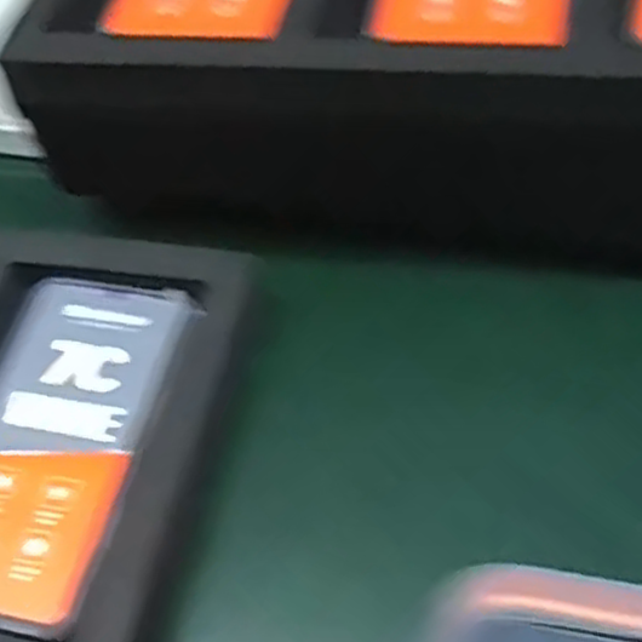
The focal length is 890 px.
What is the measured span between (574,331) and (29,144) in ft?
1.026

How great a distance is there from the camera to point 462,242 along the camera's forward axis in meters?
0.448

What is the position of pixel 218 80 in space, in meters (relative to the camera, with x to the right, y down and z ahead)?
(-0.042, -0.094, 0.375)

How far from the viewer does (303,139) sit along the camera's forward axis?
395 millimetres

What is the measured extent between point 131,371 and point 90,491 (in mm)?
60

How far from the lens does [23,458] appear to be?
367 mm

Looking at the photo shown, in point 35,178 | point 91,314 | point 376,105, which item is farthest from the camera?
point 35,178

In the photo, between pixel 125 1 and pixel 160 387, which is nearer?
pixel 160 387

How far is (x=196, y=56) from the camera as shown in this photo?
37.6 centimetres

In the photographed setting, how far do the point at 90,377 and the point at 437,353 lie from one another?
0.162 meters

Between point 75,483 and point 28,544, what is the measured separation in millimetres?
31

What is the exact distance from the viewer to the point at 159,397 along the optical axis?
0.379 m

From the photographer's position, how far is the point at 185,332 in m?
0.394

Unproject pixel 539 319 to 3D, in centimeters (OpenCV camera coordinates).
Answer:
(10.2, 0.1, 42.5)

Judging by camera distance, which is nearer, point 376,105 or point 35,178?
point 376,105

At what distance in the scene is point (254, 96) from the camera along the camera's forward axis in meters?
0.378

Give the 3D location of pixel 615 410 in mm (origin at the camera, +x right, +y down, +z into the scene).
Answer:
(134, 42, 409)

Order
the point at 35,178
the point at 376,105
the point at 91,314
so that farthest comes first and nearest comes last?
the point at 35,178
the point at 91,314
the point at 376,105

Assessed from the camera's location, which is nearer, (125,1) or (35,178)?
(125,1)

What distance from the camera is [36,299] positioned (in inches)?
16.52

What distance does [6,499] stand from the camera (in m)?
0.356

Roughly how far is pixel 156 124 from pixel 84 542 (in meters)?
0.184

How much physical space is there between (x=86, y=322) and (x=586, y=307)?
0.231m
